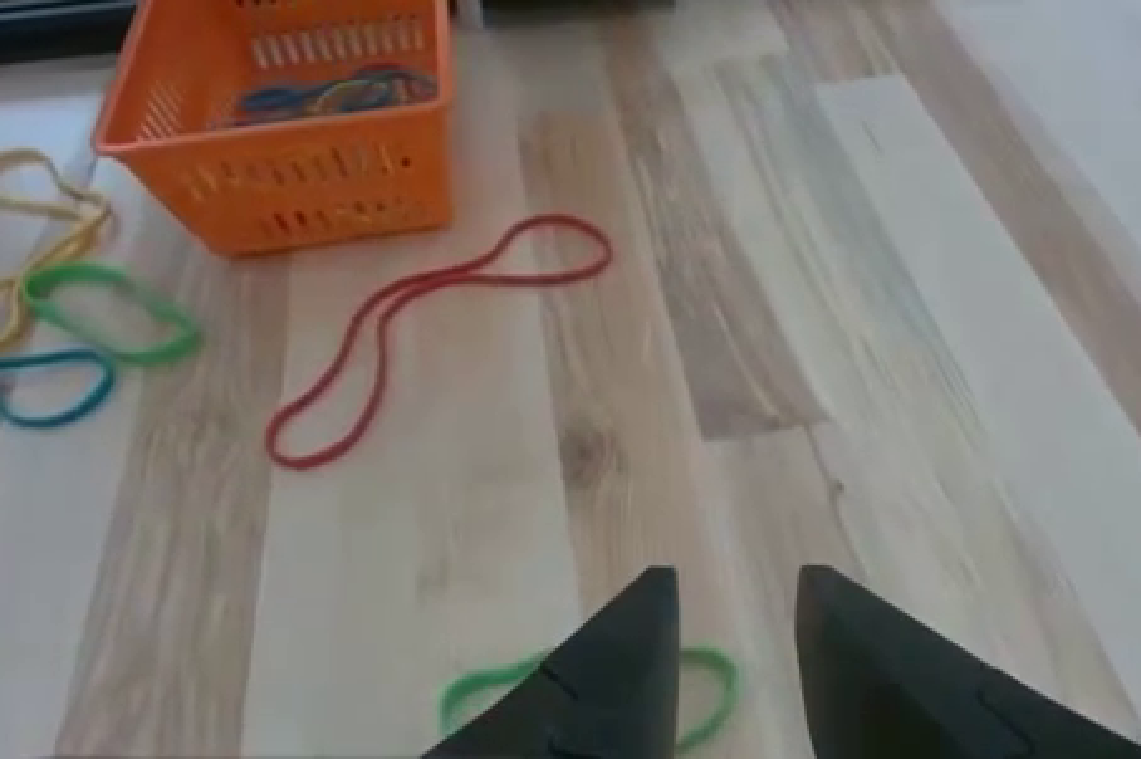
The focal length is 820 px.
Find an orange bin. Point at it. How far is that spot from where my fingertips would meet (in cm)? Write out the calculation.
Where the fingertips would meet: at (742, 598), depth ≈ 10.9 cm
Orange bin: at (325, 177), depth ≈ 27.4 cm
Forward = object depth - fingertip depth = 27.4 - 10.9 = 16.5 cm
Right of the fingertips ≈ -12.5 cm
Down from the fingertips ≈ -11.4 cm
Total distance = √(forward² + right² + down²) = √(16.5² + (-12.5)² + (-11.4)²) = 23.6 cm
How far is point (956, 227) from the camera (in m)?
0.306
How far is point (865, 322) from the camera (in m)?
0.278
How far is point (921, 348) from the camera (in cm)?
27.1
